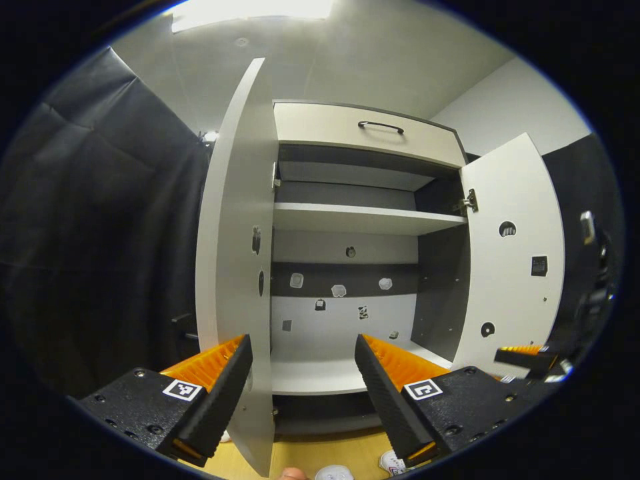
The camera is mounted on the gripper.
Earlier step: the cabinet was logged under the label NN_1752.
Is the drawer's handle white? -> No, it's dark.
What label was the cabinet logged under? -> NN_1752
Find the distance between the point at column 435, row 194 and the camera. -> 22.9 in.
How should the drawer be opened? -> Grip the handle at its middle and pull it straight out gently.
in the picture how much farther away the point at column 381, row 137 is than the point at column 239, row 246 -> 10.5 in.
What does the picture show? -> A fisheye view of an open white and dark grey cabinet with a drawer on top and stickers inside, with black and orange gripper fingers in front.
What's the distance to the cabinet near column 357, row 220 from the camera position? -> 19.3 in.
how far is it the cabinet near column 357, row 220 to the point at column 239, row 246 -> 14.4 in.
